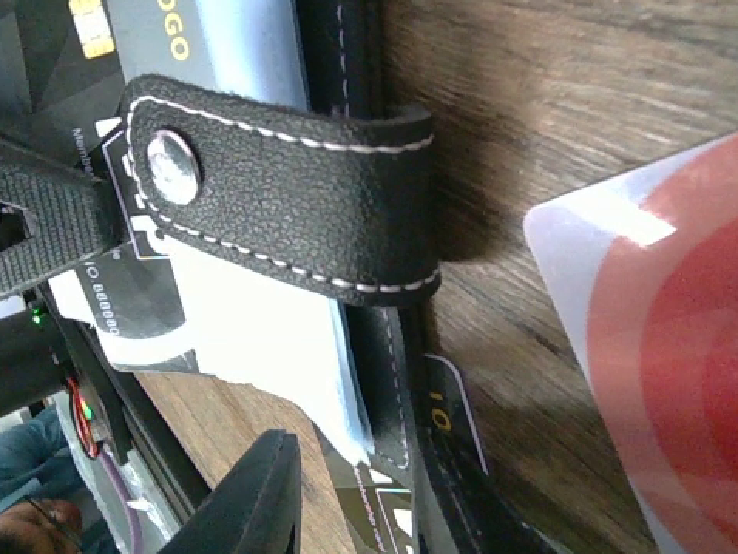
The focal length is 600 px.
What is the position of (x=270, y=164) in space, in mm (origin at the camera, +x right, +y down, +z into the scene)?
(-11, -13, 68)

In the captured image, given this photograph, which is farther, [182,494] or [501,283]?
[182,494]

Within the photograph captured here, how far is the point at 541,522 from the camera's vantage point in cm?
8.6

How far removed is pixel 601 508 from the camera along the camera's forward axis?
0.076 meters

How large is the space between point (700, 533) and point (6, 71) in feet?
0.508

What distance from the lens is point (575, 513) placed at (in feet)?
0.261

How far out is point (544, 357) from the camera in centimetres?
7.4

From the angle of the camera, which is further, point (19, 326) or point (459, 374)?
point (19, 326)

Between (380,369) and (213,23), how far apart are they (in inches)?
2.21

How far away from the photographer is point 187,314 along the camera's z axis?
0.129m

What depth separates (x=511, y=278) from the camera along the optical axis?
0.073 m

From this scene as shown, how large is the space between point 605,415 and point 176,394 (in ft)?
0.654

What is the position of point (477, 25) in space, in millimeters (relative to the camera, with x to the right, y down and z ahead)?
(11, -27, 63)

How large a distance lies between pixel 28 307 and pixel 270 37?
0.401 m

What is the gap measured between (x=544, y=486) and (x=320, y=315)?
39mm

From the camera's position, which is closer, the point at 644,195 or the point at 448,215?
the point at 644,195

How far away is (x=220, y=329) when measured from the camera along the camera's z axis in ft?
0.395

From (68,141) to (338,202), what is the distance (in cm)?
8.9

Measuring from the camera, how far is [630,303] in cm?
6.1

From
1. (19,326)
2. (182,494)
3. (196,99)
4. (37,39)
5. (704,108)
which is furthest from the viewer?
(19,326)

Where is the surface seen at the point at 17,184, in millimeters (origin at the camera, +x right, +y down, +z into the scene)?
(-71, -19, 118)

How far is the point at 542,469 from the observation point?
8.2 cm

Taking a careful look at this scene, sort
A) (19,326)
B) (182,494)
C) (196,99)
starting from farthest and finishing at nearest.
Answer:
(19,326) > (182,494) > (196,99)
